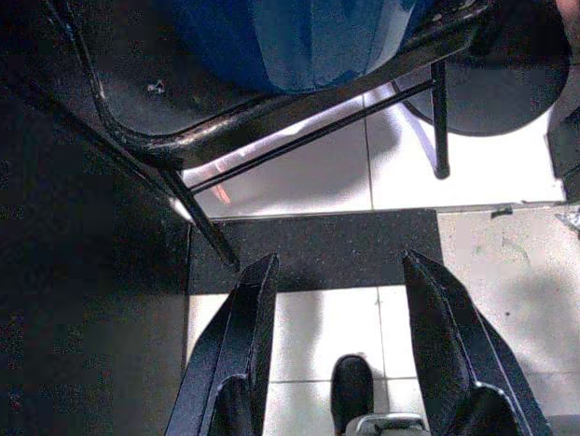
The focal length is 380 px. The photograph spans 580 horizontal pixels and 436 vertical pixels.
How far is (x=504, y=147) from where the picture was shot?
2.217ft

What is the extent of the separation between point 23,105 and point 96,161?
0.10 meters

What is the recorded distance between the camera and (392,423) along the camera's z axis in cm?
32.7

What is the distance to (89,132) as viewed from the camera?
421 millimetres

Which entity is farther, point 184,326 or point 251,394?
point 184,326

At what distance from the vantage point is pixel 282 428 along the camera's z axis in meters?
0.62

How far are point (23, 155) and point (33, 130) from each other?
2.9cm

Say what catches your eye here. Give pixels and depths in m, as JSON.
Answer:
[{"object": "dark mat", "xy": [315, 247], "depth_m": 0.670}]

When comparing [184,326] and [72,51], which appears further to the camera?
[184,326]

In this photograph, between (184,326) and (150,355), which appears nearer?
(150,355)

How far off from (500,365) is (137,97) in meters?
0.33

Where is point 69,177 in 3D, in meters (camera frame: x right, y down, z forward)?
(-0.224, -0.041, 0.386)

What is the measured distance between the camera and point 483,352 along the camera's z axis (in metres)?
0.07

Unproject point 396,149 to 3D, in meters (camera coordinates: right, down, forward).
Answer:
(0.199, -0.126, 0.698)

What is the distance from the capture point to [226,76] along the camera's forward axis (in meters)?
0.31

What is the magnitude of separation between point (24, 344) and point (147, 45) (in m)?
0.28

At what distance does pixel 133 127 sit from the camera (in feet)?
1.02

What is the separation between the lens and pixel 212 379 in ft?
0.23
